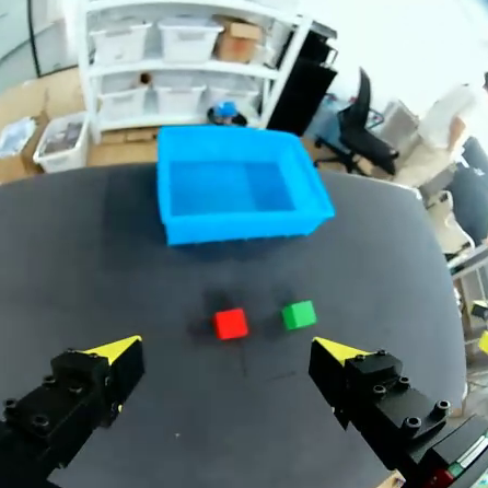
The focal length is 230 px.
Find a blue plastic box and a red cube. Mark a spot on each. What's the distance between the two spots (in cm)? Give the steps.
Blue plastic box: at (232, 184), depth ~ 36.1 cm
Red cube: at (230, 322), depth ~ 25.0 cm
Difference in the image plane ~ 18.9 cm
Depth difference = 36.1 - 25.0 = 11.1 cm
Total distance = sqrt(difference in the image plane**2 + depth difference**2) = sqrt(18.9**2 + 11.1**2) = 21.9 cm
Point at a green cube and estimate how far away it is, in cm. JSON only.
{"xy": [298, 315], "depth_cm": 27.1}
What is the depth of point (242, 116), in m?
1.22
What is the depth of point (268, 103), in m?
1.23
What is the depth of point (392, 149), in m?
1.09
